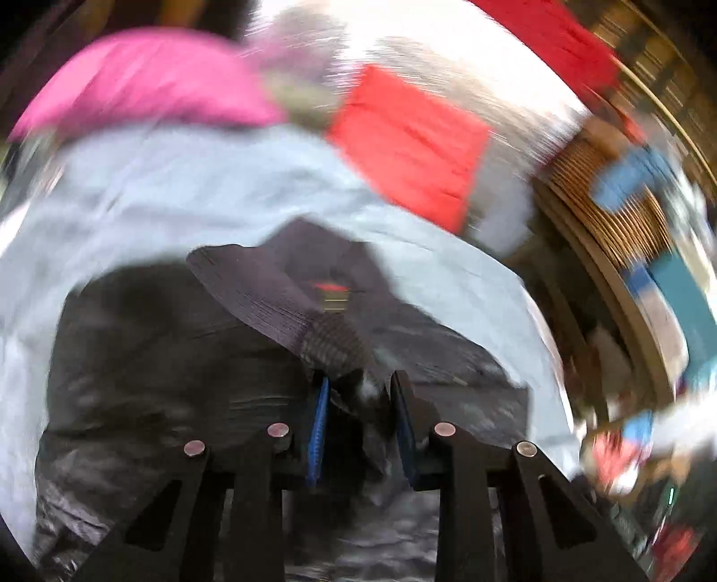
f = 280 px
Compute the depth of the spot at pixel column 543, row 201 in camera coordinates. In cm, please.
It's about 71.1 centimetres away.
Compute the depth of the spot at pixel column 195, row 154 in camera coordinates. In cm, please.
It's roughly 29.8 centimetres from the lens.
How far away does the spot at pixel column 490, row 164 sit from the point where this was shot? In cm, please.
The depth is 73.8 centimetres.
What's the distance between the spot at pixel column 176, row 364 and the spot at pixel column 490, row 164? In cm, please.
approx 95.1 centimetres
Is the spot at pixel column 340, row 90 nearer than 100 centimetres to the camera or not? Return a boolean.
True
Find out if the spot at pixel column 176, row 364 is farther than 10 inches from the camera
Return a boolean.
False
